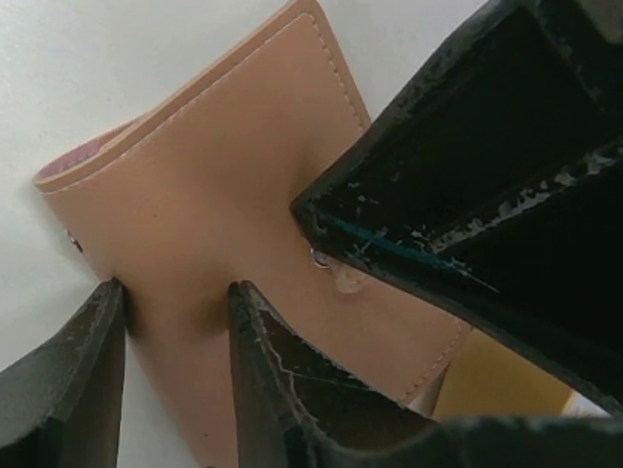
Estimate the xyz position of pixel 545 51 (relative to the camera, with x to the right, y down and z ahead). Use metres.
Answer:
(0.028, -0.023, 0.088)

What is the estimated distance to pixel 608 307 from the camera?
105mm

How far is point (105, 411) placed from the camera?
0.325ft

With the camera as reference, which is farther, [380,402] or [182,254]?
[182,254]

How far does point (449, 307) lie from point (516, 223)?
23mm

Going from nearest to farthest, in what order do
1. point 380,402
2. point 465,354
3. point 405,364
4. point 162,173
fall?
1. point 380,402
2. point 162,173
3. point 405,364
4. point 465,354

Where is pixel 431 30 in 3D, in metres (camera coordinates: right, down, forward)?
(0.032, -0.057, 0.192)

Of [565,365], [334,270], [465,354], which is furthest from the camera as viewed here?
[465,354]

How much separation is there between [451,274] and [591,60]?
0.05m

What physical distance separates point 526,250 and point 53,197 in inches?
3.52

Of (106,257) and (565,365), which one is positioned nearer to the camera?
(565,365)

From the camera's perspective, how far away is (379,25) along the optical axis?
0.595ft

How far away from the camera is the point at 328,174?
0.14 m

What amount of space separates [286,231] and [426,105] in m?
0.06

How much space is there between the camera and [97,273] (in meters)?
0.14

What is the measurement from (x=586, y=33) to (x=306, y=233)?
83 mm

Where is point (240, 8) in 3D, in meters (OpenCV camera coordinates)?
(-0.017, -0.054, 0.158)

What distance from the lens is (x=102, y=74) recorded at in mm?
143

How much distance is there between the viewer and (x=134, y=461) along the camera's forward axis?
6.62 inches

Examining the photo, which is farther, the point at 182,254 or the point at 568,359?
the point at 182,254

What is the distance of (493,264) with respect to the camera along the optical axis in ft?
0.39

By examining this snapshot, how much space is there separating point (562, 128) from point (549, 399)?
113mm

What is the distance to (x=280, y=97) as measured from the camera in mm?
147
